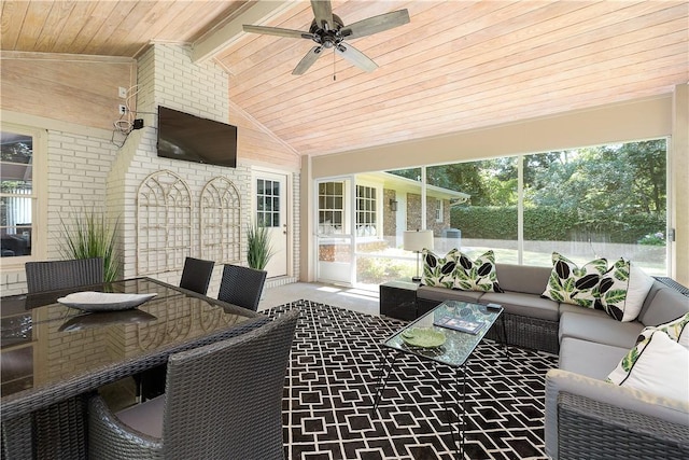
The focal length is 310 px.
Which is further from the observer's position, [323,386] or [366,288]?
[366,288]

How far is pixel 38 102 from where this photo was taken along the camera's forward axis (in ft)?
10.6

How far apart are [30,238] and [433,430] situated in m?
4.20

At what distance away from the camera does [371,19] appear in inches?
80.8

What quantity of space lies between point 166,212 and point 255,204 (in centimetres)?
192

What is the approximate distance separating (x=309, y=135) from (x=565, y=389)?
5022 millimetres

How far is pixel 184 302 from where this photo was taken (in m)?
1.84

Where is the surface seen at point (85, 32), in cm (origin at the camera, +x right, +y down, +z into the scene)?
(-254, -193, 307)

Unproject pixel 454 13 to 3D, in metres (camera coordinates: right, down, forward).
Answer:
(0.98, -1.92, 2.78)

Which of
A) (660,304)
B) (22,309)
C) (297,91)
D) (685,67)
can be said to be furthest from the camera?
(297,91)

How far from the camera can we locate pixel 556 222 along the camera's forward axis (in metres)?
3.86

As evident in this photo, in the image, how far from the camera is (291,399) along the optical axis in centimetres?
218

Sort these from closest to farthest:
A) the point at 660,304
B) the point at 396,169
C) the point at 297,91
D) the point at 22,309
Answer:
the point at 22,309
the point at 660,304
the point at 297,91
the point at 396,169

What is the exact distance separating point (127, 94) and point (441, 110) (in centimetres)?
395

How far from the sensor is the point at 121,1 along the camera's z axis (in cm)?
268

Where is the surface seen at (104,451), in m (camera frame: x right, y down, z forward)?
(-0.80, 0.74, 1.05)

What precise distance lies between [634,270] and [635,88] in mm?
1945

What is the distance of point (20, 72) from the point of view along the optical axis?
3.12 meters

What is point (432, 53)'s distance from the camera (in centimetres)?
326

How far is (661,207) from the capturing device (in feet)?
10.9

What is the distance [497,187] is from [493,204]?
0.74 ft

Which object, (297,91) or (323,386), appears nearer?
(323,386)

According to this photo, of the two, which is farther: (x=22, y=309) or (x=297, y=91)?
(x=297, y=91)
